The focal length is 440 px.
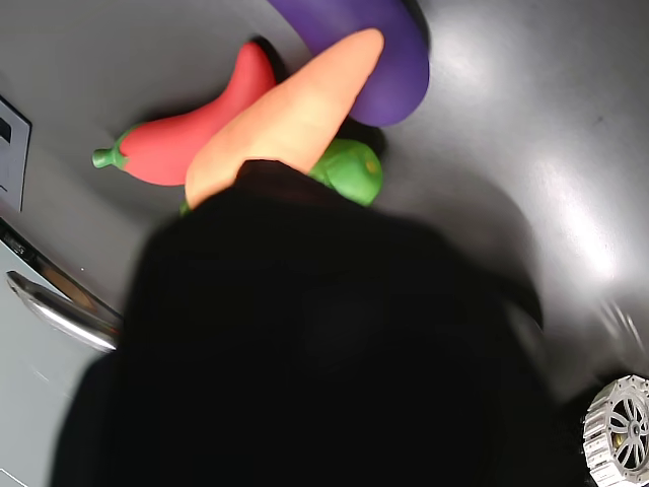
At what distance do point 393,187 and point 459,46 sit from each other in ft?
0.30

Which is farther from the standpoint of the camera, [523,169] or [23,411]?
[23,411]

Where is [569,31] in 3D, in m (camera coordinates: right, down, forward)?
(0.111, -0.094, 0.142)

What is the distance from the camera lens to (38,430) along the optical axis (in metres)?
0.39

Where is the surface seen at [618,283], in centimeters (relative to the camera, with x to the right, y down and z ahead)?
(20.7, 2.5, 23.5)

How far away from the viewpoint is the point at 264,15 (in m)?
0.18

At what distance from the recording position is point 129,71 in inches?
8.87

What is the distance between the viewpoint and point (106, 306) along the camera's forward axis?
47.3 centimetres

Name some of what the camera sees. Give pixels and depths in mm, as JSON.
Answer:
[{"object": "carrot", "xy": [295, 113], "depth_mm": 148}]

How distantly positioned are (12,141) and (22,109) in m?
0.05

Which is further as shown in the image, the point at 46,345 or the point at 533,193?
the point at 46,345

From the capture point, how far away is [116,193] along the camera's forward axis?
312 millimetres

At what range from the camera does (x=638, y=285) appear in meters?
0.23

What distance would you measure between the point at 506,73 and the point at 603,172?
7.8 cm

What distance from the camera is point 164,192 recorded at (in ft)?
0.97

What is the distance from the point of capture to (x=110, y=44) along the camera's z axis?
213mm

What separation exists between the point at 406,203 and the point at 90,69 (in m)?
0.21

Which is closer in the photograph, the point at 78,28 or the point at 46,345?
the point at 78,28
